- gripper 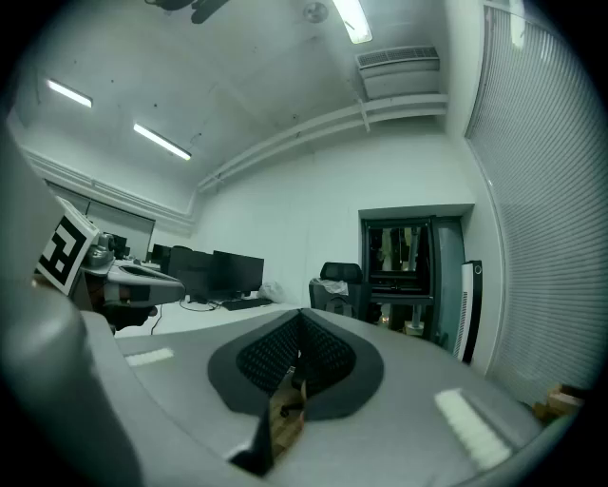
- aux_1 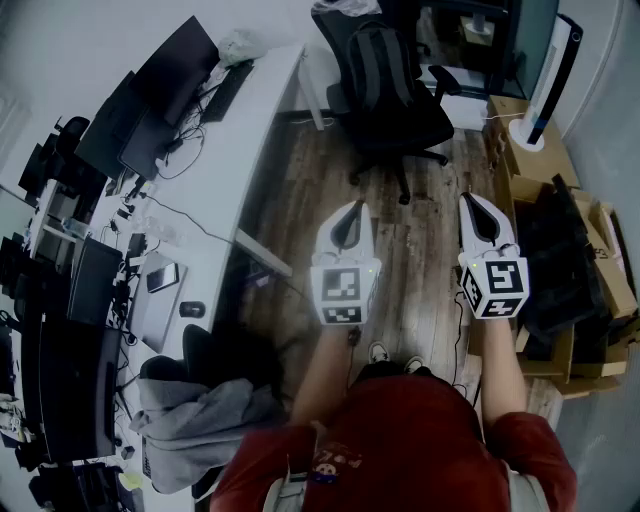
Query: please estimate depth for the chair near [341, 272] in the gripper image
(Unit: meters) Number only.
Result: 1.26
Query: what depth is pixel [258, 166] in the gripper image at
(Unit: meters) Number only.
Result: 2.74
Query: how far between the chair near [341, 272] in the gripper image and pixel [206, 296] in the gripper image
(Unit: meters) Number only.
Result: 1.28
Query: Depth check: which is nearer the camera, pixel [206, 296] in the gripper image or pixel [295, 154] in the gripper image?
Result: pixel [206, 296] in the gripper image
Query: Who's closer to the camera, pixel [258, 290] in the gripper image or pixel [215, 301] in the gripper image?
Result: pixel [215, 301] in the gripper image
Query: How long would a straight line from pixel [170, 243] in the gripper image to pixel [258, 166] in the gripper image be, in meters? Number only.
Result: 3.04
